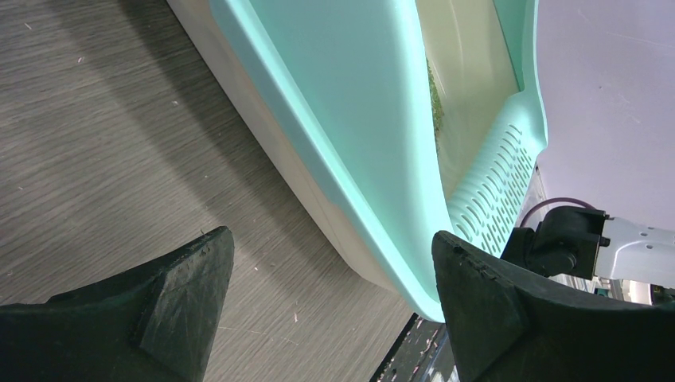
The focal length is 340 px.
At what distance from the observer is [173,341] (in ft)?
0.312

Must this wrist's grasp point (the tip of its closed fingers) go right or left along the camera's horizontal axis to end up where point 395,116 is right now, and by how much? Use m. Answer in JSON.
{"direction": "right", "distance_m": 0.031}

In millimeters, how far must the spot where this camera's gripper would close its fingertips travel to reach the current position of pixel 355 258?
124

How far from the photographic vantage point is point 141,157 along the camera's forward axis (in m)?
0.209

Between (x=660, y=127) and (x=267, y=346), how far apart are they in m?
0.699

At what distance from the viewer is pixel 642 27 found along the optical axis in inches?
20.19

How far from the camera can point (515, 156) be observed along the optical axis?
35.8cm

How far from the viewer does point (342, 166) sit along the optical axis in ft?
0.640

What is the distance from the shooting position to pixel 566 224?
1.386 feet

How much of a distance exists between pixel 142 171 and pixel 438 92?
0.344 meters

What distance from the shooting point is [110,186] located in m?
0.197

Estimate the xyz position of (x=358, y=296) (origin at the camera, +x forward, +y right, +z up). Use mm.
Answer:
(332, 21, -99)

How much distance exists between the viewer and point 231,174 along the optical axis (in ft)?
0.818

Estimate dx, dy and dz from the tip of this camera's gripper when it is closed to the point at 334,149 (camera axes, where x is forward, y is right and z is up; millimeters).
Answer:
(42, 1, 42)

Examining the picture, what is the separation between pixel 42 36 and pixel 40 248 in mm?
112

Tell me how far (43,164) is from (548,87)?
28.76 inches

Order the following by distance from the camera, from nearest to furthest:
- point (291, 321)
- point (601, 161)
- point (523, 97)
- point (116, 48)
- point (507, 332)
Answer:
point (507, 332) < point (116, 48) < point (291, 321) < point (523, 97) < point (601, 161)

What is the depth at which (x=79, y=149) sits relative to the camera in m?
0.188

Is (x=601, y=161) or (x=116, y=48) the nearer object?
(x=116, y=48)

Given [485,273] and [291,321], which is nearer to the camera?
[485,273]

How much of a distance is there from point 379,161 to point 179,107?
0.456ft

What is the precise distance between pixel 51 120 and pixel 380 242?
7.66 inches

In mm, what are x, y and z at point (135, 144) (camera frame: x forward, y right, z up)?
(208, -122, 30)

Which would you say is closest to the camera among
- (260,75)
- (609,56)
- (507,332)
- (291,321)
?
(507,332)

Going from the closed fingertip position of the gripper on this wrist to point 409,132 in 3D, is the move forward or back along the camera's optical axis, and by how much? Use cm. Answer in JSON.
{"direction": "forward", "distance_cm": 2.4}

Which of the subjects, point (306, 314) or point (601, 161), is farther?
point (601, 161)

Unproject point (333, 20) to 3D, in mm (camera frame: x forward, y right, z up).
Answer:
(149, -2, 76)
